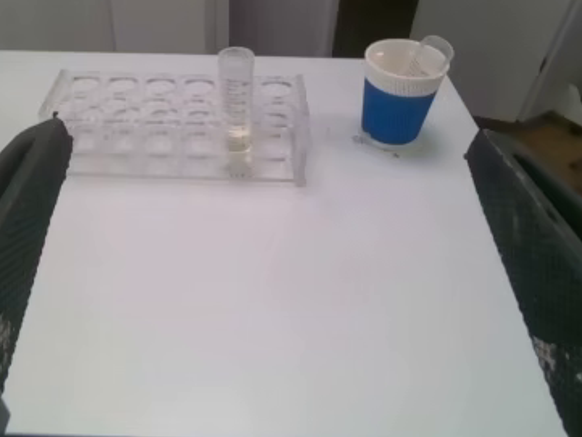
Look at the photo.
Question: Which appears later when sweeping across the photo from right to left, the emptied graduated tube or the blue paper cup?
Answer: the emptied graduated tube

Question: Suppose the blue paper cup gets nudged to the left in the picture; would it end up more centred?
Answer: yes

